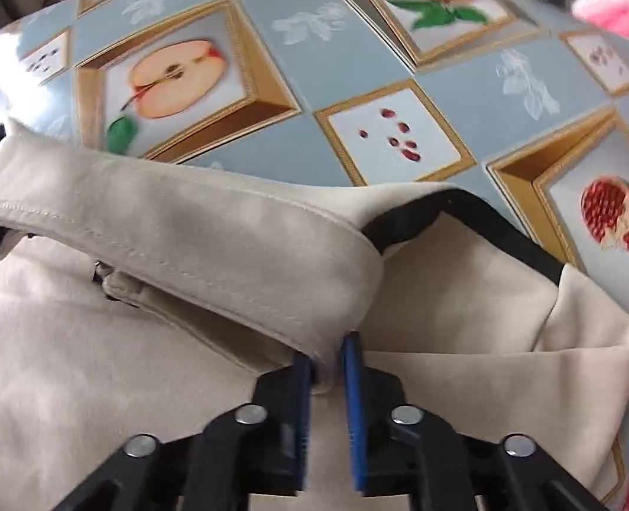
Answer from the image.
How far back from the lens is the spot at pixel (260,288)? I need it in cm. About 12.5 centimeters
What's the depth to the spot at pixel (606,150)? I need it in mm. About 198 millimeters
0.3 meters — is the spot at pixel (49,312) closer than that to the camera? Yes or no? Yes
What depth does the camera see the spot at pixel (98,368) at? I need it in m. About 0.137 meters
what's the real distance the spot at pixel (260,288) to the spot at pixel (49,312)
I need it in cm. About 11.7 centimeters
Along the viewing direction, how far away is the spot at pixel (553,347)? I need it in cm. About 15.4 centimeters
